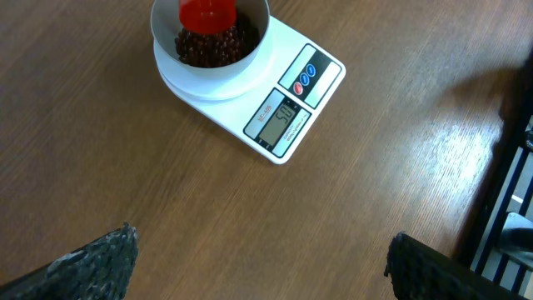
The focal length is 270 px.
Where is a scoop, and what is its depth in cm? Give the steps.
Position in the image: (208, 16)
Edges: (179, 17), (236, 17)
Size in pixels = 236 − 179 = 57 px
Actual size ≈ 5.6 cm
Depth = focal length × actual size / size in pixels = 270 × 5.6 / 57 = 26.5 cm
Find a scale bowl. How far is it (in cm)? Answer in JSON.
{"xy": [165, 23], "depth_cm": 28.9}
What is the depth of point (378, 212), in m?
0.317
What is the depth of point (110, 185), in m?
0.318
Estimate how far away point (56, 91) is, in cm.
34.4
